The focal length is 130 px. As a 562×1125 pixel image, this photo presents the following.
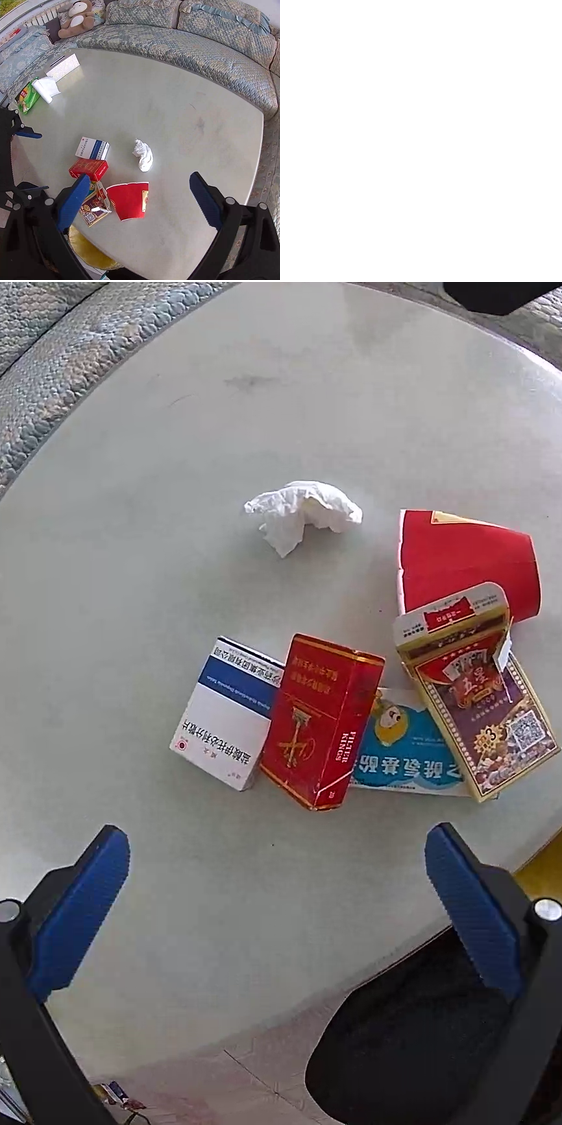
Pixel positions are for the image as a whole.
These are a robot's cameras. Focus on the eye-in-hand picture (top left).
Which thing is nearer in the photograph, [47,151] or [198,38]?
[47,151]

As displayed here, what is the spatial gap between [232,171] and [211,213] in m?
0.305

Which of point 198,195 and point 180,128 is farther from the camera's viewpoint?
point 180,128

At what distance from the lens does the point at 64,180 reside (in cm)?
33.1

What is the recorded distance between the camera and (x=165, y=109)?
1.304ft

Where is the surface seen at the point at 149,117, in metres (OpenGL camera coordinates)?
(0.030, 0.065, -0.390)

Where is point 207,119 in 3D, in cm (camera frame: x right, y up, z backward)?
(20.8, 6.4, -36.9)

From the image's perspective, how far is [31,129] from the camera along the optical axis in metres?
0.182

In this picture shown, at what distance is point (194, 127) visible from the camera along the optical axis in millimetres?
362

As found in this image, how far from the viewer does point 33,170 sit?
35.4cm

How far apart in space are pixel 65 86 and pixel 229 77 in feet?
2.804

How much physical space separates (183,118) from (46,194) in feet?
1.605

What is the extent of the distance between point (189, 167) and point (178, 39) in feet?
3.092

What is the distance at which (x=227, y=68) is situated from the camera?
1.855 feet

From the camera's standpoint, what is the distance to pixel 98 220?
0.246 metres

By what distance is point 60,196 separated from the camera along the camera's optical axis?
74mm

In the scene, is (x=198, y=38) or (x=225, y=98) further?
(x=198, y=38)
